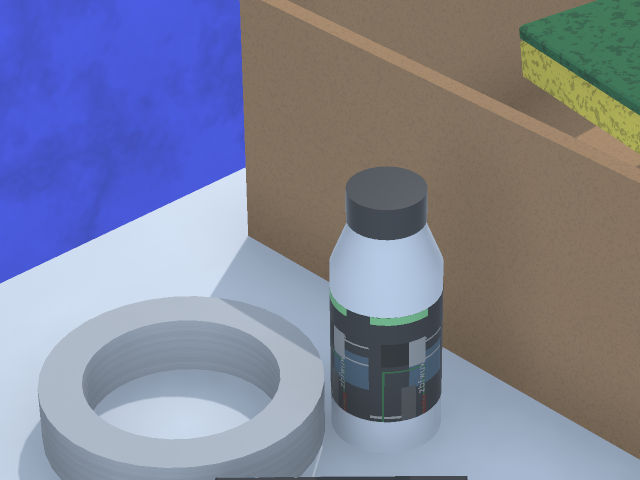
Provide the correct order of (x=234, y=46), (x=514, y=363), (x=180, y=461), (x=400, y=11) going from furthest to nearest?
(x=234, y=46) > (x=400, y=11) > (x=514, y=363) > (x=180, y=461)

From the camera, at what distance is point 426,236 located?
893mm

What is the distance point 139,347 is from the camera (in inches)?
37.93

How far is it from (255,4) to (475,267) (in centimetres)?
14.2

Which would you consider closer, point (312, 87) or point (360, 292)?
point (360, 292)

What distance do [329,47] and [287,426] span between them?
0.516ft

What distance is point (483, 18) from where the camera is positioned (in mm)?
1102

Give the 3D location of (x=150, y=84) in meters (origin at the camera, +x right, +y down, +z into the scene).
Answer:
(-0.104, -0.096, 1.493)

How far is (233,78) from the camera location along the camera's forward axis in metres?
1.54

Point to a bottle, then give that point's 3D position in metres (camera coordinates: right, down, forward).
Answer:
[386,315], at (0.024, 0.028, 0.893)

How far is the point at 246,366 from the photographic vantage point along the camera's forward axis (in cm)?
96.4

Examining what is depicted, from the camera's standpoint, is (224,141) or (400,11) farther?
(224,141)

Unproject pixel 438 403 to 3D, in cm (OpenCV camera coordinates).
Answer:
(4.5, 6.3, 93.3)

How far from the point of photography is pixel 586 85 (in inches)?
39.81

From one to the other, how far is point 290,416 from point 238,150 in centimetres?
67.6

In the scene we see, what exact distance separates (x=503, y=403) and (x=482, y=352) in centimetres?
2.5

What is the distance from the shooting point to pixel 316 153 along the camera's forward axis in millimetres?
996

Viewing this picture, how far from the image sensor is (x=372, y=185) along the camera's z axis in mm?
889
